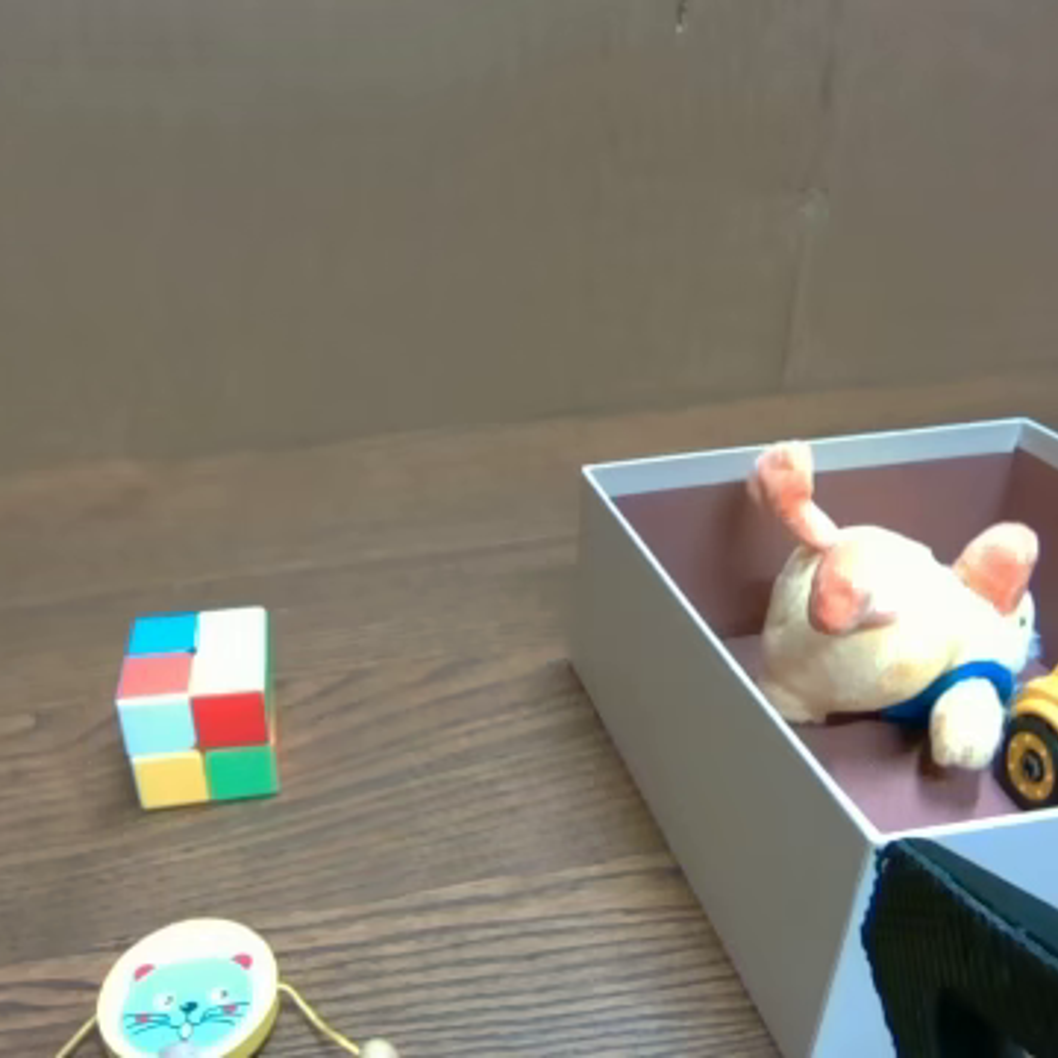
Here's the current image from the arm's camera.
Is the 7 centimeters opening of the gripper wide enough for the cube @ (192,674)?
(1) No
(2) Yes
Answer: 2
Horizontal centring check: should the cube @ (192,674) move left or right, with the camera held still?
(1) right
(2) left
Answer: 1
